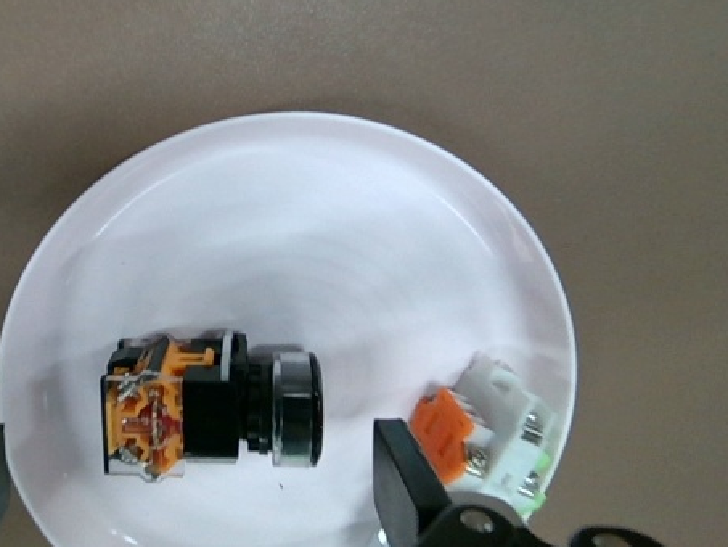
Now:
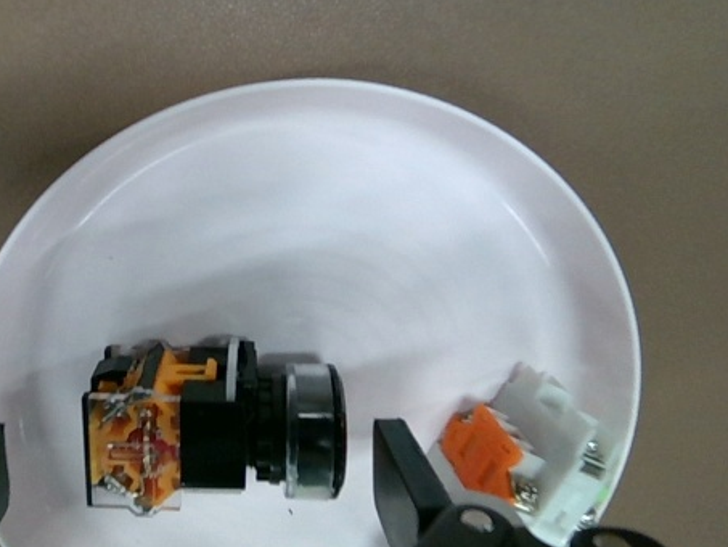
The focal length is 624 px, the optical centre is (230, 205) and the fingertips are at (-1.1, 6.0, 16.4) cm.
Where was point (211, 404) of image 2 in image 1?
[209, 383]
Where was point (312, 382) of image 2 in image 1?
[295, 367]
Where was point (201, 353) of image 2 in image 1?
[201, 344]
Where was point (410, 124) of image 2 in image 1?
[376, 149]
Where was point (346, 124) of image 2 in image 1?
[321, 149]
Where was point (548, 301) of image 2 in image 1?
[499, 298]
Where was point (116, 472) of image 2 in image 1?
[129, 444]
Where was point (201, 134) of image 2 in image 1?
[200, 157]
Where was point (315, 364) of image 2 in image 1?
[298, 352]
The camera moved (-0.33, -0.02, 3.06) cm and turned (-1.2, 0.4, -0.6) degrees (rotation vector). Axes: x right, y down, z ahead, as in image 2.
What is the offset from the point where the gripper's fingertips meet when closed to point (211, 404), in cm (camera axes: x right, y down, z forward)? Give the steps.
Same point in image 1: (209, 383)
Lens distortion: small
With the camera's turn undone = (209, 383) rotated by (1.2, -0.4, 0.6) degrees = (203, 369)
Shift in y = 369 - 404 = -35 px
Pixels from centre = 369 - 205 = 164 px
Depth = (focal length * move down - pixels from centre * move ahead) / shift = (624 * (-0.02) - 164 * 3.06) / (-35) = (-12.48 - 501.84) / (-35) = -514.32 / (-35) = 14.7 cm
Right of the camera = (x - centre x) * depth / focal length = (211 - 230) * 14.7 / 624 = -0.4 cm
Down from the camera = (y - centre y) * depth / focal length = (404 - 205) * 14.7 / 624 = 4.7 cm
From the fingertips = (right, down, depth) - fingertips = (-0.4, 4.7, 14.7) - (-1.1, 6.0, 16.4) = (0.7, -1.3, -1.7) cm
Is that point where the fingertips would close? maybe
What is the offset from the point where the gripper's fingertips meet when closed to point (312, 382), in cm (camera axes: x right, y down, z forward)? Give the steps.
Same point in image 1: (295, 367)
Lens distortion: small
With the camera's turn undone = (295, 367) rotated by (1.2, -0.4, 0.6) degrees = (289, 354)
Shift in y = 354 - 382 = -28 px
Pixels from centre = 354 - 205 = 149 px
Depth = (focal length * move down - pixels from centre * move ahead) / shift = (624 * (-0.02) - 149 * 3.06) / (-28) = (-12.48 - 455.94) / (-28) = -468.42 / (-28) = 16.7 cm
Right of the camera = (x - centre x) * depth / focal length = (312 - 230) * 16.7 / 624 = 2.2 cm
Down from the camera = (y - centre y) * depth / focal length = (382 - 205) * 16.7 / 624 = 4.7 cm
From the fingertips = (right, down, depth) - fingertips = (2.2, 4.7, 16.7) - (-1.1, 6.0, 16.4) = (3.3, -1.3, 0.3) cm
Is that point where the fingertips would close? maybe
